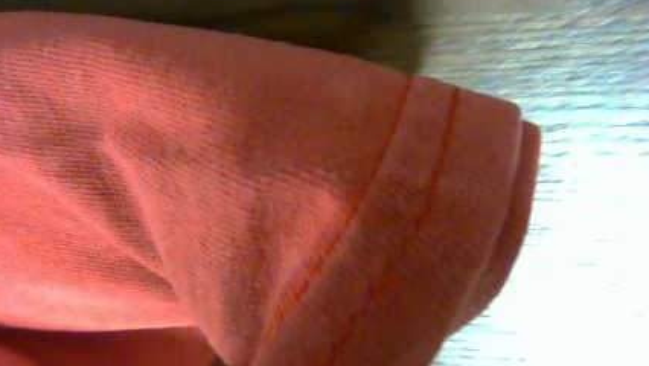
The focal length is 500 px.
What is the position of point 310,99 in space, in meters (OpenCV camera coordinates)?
(-0.002, -0.013, 0.075)

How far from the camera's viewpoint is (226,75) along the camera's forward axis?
77mm

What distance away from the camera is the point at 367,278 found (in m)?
0.07

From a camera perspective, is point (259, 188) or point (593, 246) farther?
point (593, 246)

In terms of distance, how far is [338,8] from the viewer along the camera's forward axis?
0.302ft

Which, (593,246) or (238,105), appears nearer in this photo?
(238,105)

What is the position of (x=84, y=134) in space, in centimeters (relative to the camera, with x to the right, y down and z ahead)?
(-4.4, -0.9, 8.6)

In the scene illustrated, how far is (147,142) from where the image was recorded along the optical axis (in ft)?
0.27

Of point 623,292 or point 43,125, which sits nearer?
point 43,125

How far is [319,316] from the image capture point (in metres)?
0.07

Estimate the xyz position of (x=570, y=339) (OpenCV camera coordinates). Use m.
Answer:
(0.056, 0.035, 0.120)

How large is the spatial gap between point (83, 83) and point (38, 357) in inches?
3.16

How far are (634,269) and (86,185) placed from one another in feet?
0.37

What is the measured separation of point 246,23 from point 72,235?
5.8cm

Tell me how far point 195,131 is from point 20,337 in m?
0.09

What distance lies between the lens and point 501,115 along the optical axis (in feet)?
0.24

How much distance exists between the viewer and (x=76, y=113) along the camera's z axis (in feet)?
0.28

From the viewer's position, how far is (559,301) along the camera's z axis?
11.5cm

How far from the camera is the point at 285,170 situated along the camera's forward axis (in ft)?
0.23

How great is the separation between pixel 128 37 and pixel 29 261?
2.37 inches
